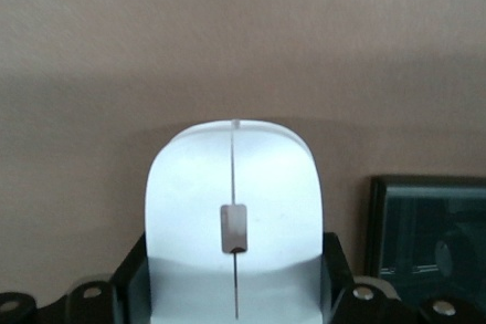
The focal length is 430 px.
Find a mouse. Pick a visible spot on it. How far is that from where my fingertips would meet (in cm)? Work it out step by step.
Where the fingertips would meet: pixel (239, 269), depth ≈ 16.4 cm
Mouse: pixel (234, 194), depth ≈ 14.0 cm
Forward = object depth - fingertip depth = 14.0 - 16.4 = -2.4 cm
Right of the fingertips ≈ 0.0 cm
Down from the fingertips ≈ -3.4 cm
Distance = √(forward² + right² + down²) = √((-2.4)² + 0.0² + (-3.4)²) = 4.2 cm
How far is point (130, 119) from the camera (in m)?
0.16
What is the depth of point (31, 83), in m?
0.15
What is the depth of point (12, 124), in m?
0.15
